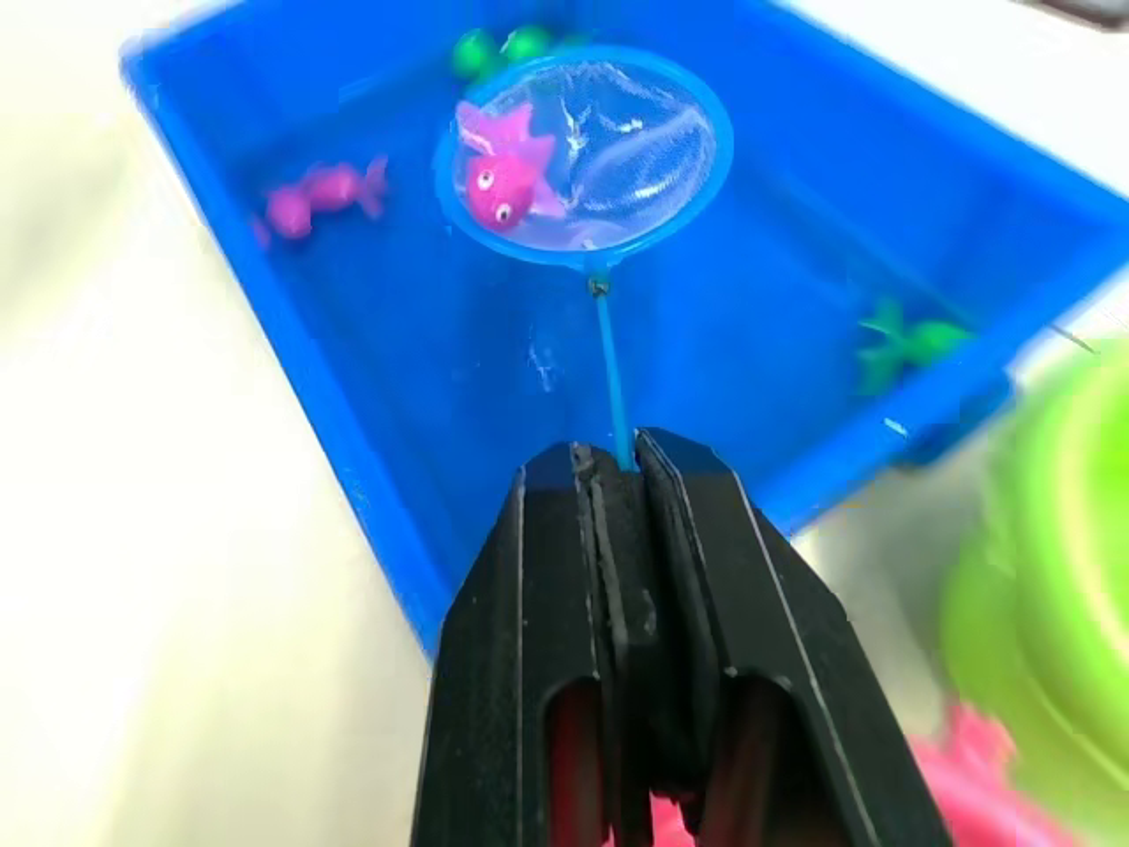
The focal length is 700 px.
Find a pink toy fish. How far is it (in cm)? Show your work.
Location: (507, 189)
Edge pixels: (468, 169), (550, 157)
Size in pixels = sqrt((550 - 468)^2 + (169 - 157)^2) = 83 px
True size: about 2.2 cm
Depth = focal length * true size / size in pixels = 700 * 2.2 / 83 = 18.6 cm
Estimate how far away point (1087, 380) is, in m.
0.137
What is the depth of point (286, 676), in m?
0.217
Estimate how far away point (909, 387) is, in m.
0.157
